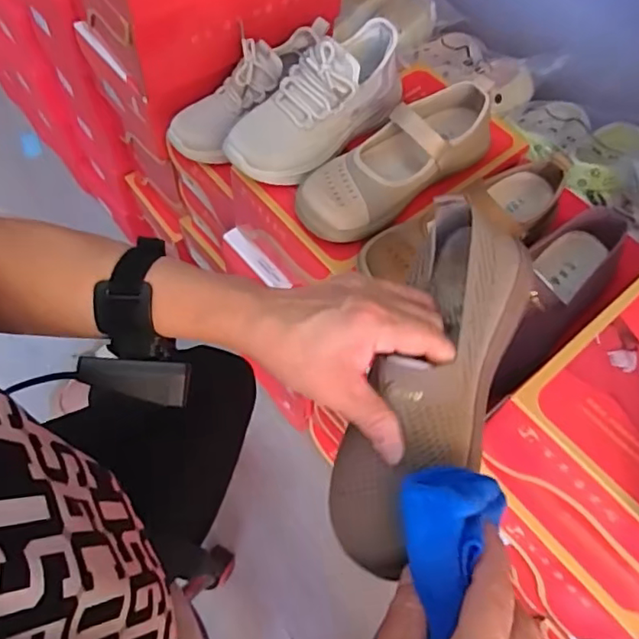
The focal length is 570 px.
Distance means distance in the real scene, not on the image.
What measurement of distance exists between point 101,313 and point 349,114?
37.4 cm

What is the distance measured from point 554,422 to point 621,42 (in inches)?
26.44

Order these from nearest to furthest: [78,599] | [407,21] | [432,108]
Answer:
[78,599]
[432,108]
[407,21]

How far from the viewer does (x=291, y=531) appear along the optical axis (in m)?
0.992

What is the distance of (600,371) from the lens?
0.445 meters

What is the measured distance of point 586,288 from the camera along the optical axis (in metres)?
0.540

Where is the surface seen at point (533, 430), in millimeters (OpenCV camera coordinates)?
(158, 80, 437)

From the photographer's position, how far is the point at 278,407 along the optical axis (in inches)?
40.90

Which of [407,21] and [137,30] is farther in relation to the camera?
[407,21]

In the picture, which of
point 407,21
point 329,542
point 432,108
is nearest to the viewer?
point 432,108

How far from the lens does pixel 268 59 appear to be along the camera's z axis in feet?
2.168

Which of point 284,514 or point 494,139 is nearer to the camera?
point 494,139

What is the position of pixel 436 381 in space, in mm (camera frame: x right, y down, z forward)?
(67, 34, 336)

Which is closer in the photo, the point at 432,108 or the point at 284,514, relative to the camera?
the point at 432,108

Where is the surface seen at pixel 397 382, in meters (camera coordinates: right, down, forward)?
(0.045, 0.035, 0.341)

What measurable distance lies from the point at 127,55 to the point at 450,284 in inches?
19.73

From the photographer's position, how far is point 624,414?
1.416 feet

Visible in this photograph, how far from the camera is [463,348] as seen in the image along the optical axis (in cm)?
34.5

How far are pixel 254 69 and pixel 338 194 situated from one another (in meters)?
0.227

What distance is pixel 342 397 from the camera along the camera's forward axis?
0.331m

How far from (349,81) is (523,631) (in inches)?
19.30

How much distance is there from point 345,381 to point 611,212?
1.229 feet

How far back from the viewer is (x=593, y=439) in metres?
0.425
